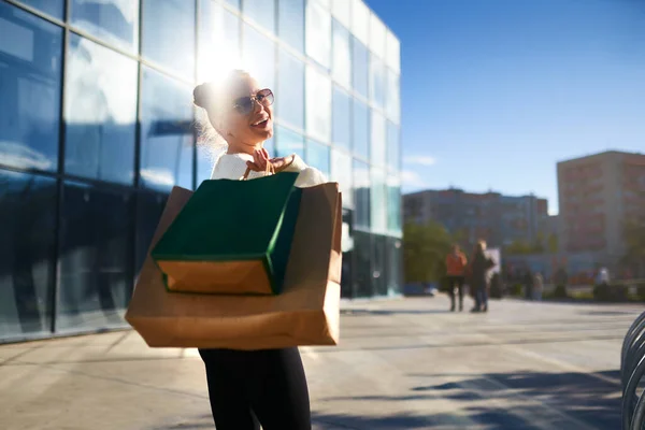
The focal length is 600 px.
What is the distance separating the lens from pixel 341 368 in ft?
19.0

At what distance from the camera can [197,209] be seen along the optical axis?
1513 mm

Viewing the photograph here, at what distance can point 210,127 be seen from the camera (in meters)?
2.26

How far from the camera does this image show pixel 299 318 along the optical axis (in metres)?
1.39

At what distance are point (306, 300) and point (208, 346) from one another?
1.01 feet

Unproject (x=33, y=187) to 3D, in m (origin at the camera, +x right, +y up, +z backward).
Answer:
(-4.28, 0.41, -8.84)

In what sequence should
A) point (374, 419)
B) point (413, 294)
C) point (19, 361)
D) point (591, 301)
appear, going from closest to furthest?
1. point (374, 419)
2. point (19, 361)
3. point (591, 301)
4. point (413, 294)

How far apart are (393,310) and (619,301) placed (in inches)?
578

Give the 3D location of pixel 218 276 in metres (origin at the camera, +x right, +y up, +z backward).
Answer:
(-0.25, -0.15, -1.41)

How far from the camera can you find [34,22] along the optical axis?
29.6ft

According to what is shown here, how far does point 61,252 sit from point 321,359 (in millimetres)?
5012

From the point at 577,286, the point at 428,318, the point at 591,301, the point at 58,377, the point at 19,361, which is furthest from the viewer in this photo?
the point at 577,286

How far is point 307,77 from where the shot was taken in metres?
17.9

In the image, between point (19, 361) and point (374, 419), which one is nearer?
point (374, 419)

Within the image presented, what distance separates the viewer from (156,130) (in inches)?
445

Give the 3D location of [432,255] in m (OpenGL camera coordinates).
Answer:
(9.43, -3.45, -51.00)

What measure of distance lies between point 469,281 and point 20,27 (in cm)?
1173

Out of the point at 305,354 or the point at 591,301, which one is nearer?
the point at 305,354

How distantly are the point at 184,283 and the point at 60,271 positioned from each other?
8575mm

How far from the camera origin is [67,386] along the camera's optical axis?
4.89 metres

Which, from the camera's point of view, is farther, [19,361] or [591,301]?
[591,301]

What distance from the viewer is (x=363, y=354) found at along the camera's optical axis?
682 centimetres

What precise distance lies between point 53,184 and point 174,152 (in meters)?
3.04
